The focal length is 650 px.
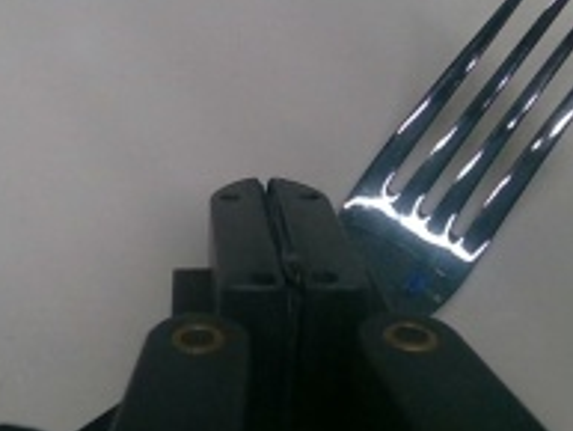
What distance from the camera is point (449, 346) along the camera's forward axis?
0.236 feet

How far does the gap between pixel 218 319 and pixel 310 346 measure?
0.037ft

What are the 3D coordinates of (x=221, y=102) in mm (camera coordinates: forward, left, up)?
(120, 13, 21)

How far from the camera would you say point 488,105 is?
12.2 cm

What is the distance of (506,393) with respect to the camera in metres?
0.064

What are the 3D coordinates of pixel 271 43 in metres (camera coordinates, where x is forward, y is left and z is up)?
(0.123, 0.003, 0.033)

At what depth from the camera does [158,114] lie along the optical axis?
0.390 feet

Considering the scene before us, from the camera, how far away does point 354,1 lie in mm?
126

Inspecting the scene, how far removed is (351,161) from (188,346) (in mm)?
59

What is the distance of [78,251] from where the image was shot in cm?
11.3

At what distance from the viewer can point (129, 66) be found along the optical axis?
120mm

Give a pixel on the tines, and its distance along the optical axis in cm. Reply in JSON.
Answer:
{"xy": [449, 141], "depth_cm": 12.0}

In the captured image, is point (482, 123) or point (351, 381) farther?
point (482, 123)

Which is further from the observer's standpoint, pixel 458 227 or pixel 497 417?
pixel 458 227

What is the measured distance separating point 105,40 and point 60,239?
40mm

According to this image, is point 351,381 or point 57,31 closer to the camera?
point 351,381

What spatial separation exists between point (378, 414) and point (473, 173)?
6.4 centimetres

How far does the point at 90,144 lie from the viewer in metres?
0.117
